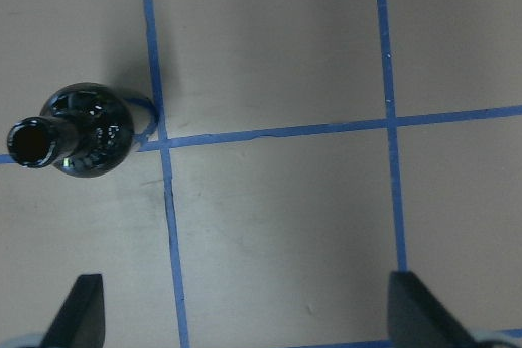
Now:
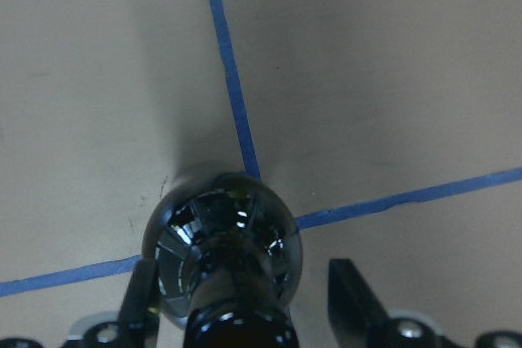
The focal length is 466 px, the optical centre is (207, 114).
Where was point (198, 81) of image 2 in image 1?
[126, 30]
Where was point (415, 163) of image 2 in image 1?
[277, 109]
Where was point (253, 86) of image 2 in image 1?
[165, 39]
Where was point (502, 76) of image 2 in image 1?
[351, 52]
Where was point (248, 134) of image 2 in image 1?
[158, 73]
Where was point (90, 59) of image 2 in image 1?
[51, 6]
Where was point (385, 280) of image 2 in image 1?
[244, 189]
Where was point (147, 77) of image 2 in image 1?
[90, 23]
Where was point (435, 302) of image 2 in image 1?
[278, 209]
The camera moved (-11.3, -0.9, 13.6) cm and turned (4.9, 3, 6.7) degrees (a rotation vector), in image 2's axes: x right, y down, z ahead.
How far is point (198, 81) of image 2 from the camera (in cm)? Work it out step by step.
In image 1: (126, 30)
Lens distortion: small
Corrected for the turn = (126, 30) rotated by (-4.9, -3, -6.7) degrees = (95, 81)
Parallax in x = 95 - 198 = -103 px
Pixels from centre = 95 - 207 = -112 px
Depth = (focal length * move right - pixels from centre * move ahead) / parallax = (466 * (-11.3) - (-112) * 13.6) / (-103) = (-5265.8 - (-1523.2)) / (-103) = -3742.6 / (-103) = 36.3 cm
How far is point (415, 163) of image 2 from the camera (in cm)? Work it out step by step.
In image 1: (277, 109)
Lens distortion: small
Corrected for the turn = (277, 109) rotated by (-4.9, -3, -6.7) degrees = (254, 142)
Parallax in x = 254 - 415 = -161 px
Pixels from centre = 254 - 207 = 47 px
Depth = (focal length * move right - pixels from centre * move ahead) / parallax = (466 * (-11.3) - 47 * 13.6) / (-161) = (-5265.8 - 639.2) / (-161) = -5905 / (-161) = 36.7 cm
